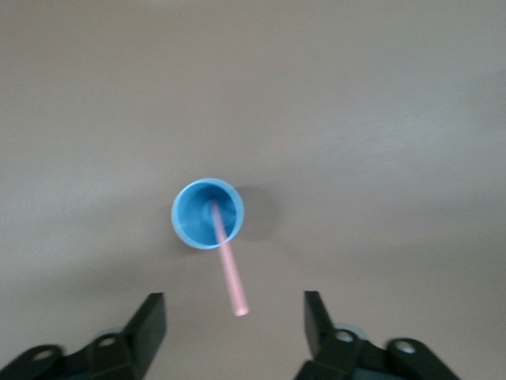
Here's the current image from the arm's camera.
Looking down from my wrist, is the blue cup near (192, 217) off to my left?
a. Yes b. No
a
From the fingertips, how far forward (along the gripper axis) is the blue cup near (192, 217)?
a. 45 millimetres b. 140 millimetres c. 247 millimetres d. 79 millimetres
c
